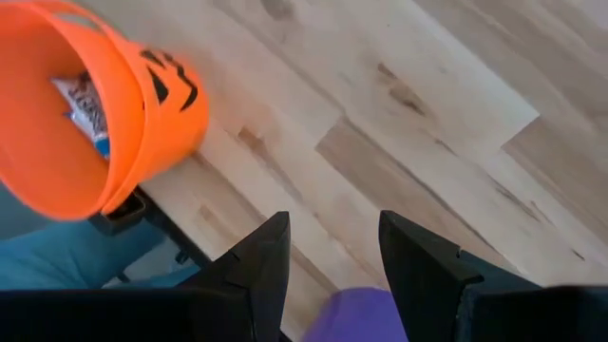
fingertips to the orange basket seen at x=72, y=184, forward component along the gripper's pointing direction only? 0.142 m.
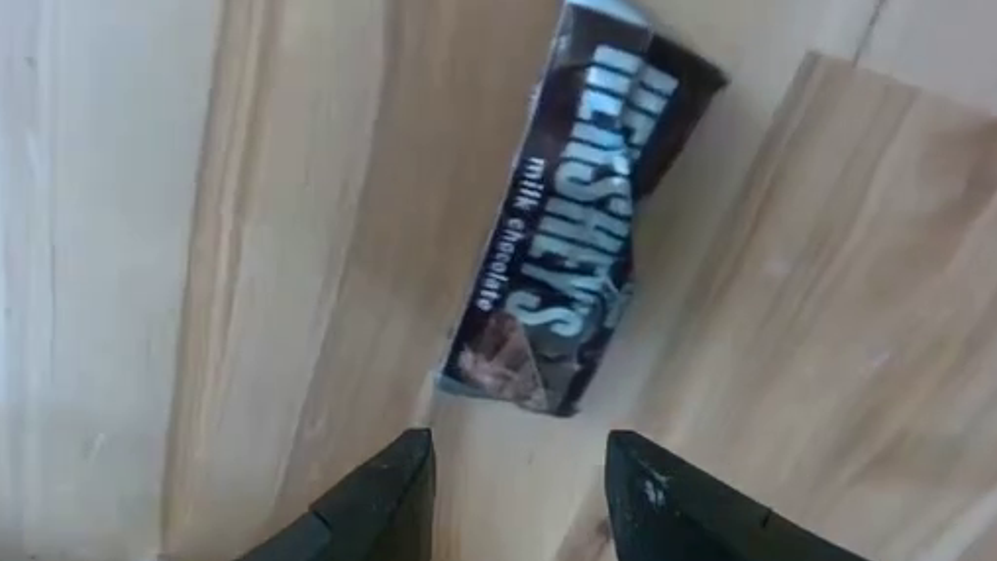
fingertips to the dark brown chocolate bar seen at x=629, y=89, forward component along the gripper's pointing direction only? 0.007 m.
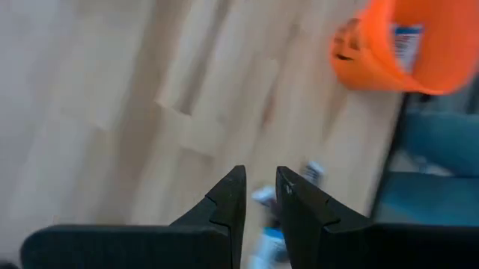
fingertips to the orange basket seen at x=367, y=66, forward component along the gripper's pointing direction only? 0.202 m.
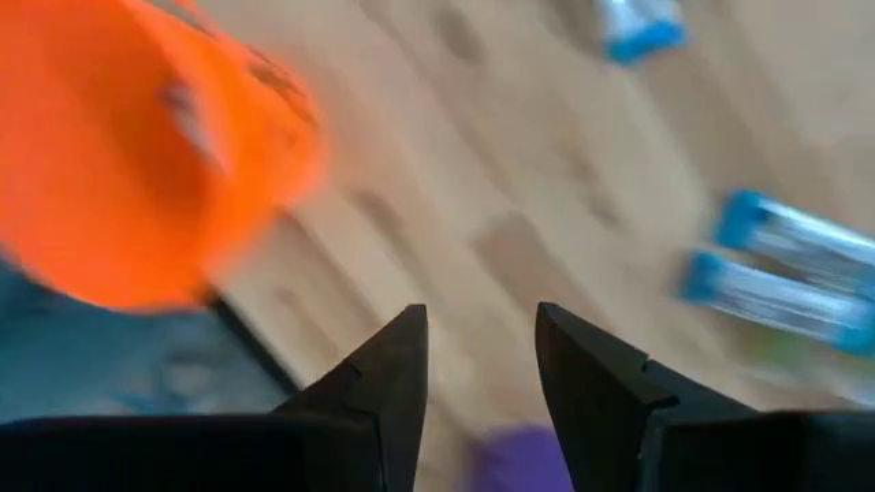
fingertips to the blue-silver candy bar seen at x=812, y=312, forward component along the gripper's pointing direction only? 0.115 m.
